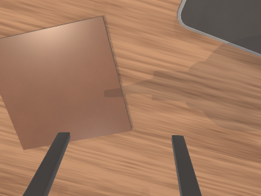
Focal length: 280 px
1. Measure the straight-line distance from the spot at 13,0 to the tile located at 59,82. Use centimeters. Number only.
6.7
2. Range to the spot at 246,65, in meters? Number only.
0.210
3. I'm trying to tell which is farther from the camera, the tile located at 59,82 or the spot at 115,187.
spot at 115,187
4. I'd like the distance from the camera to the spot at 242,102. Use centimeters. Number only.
22.2
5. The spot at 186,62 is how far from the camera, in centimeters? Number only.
21.1
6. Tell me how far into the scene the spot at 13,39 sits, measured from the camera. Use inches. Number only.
8.1
